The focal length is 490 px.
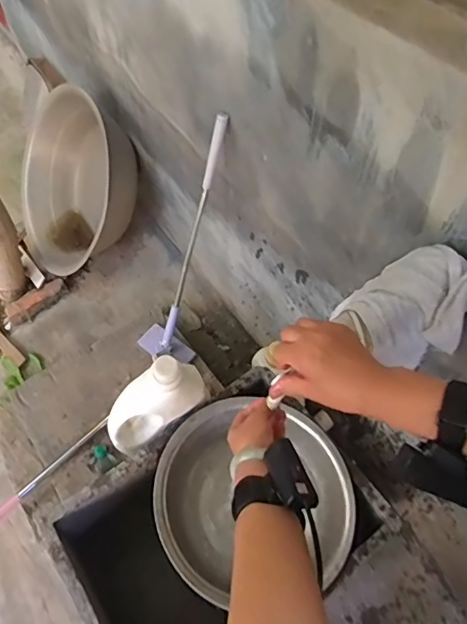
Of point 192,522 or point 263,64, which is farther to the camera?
point 192,522

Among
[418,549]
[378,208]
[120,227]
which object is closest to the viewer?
[378,208]

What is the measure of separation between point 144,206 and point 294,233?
3.247 ft

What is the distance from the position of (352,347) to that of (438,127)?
312mm

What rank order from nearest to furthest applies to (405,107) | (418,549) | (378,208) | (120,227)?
(405,107), (378,208), (418,549), (120,227)

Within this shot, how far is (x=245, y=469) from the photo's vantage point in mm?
590

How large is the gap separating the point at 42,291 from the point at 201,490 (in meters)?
1.02

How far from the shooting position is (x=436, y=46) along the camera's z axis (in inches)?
22.91

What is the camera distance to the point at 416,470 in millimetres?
488

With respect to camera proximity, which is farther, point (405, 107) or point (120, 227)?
point (120, 227)

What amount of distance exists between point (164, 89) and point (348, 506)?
1069mm

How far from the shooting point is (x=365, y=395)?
0.52 m

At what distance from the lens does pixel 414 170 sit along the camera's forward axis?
0.70 meters

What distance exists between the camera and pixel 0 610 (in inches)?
56.22

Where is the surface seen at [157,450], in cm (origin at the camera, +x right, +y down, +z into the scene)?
(-17.5, 30.7, 114.6)

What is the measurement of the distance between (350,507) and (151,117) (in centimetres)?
112.3

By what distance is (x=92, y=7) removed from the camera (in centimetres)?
132.8

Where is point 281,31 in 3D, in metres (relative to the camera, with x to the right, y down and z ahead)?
(0.077, -0.449, 0.751)

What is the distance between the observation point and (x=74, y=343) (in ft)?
5.79

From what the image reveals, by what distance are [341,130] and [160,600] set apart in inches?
40.99

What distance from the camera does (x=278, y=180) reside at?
39.46 inches

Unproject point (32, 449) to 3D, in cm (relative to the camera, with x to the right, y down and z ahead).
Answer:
(-54.4, 36.5, 133.4)

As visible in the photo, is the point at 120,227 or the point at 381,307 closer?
the point at 381,307
